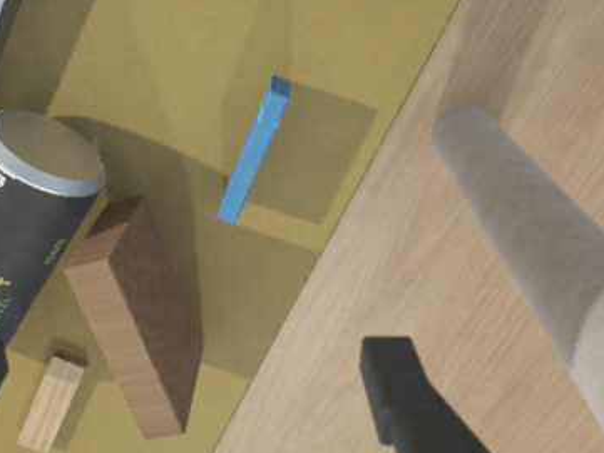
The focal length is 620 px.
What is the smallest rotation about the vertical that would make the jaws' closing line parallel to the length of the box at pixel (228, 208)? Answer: 69 deg
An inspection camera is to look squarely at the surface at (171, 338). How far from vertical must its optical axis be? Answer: 90 deg
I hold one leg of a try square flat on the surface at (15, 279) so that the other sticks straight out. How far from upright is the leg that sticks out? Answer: 40 deg
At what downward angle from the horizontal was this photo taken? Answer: 63 deg
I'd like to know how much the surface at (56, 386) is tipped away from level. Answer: 0 deg
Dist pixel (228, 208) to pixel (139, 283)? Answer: 4.8 cm
